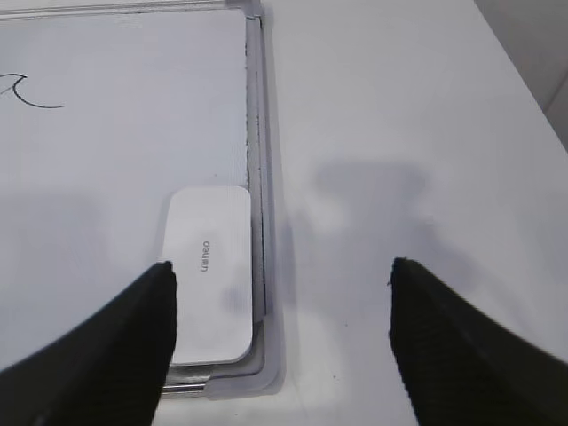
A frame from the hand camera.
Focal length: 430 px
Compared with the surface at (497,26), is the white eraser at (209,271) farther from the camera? no
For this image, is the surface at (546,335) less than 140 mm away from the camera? no
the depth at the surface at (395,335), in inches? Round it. 5 in
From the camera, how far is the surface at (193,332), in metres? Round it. 0.27 m
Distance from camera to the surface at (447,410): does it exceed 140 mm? no
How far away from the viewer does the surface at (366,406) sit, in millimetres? 277 mm
